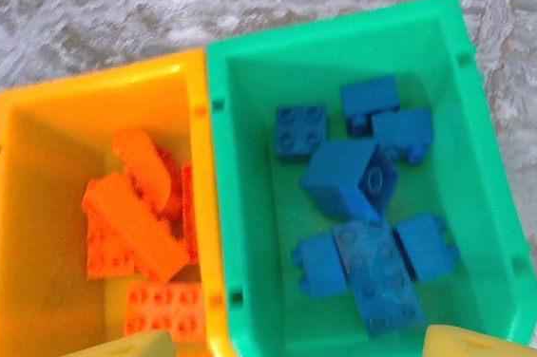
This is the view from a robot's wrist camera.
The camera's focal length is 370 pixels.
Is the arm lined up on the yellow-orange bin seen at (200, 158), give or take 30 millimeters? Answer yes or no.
no
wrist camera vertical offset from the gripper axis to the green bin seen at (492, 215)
Shift 6 millimeters up to line up.
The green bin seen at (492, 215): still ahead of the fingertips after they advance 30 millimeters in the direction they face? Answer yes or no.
yes
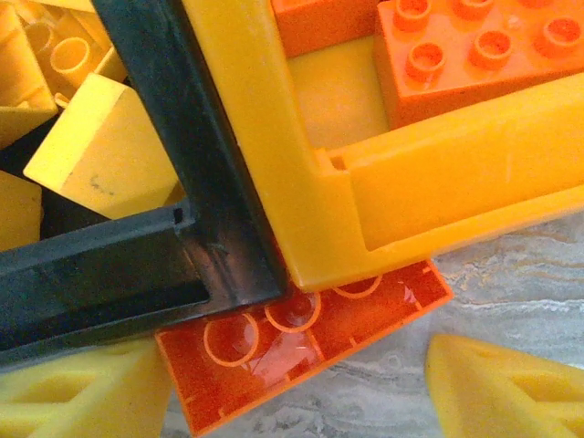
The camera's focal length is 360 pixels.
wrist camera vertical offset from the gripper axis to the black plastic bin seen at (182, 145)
Shift 58 millimeters up to line up.
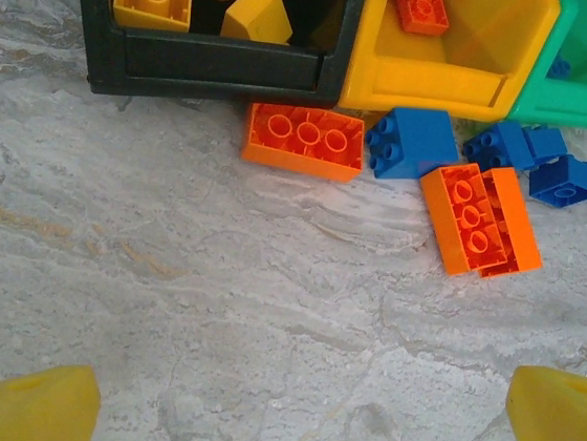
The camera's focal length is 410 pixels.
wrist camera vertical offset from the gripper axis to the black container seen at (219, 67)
Shift 60 millimeters up to line up.
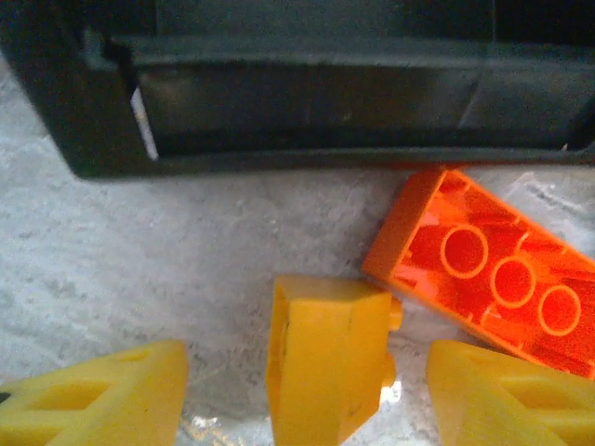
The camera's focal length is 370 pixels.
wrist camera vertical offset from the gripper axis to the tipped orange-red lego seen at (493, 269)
Shift 21 millimeters up to line up.
